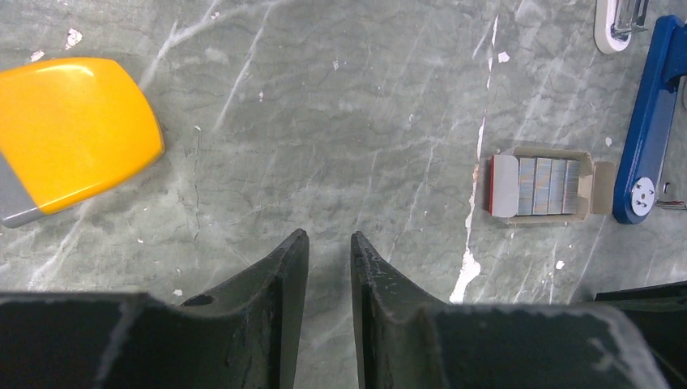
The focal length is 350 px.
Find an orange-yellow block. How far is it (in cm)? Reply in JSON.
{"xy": [73, 133], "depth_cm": 10.9}
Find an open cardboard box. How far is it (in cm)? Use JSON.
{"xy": [535, 185], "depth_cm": 21.1}
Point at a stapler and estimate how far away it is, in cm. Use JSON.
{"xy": [648, 122], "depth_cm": 24.7}
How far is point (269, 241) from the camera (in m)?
0.157
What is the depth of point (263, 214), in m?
0.155
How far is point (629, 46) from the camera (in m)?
0.245
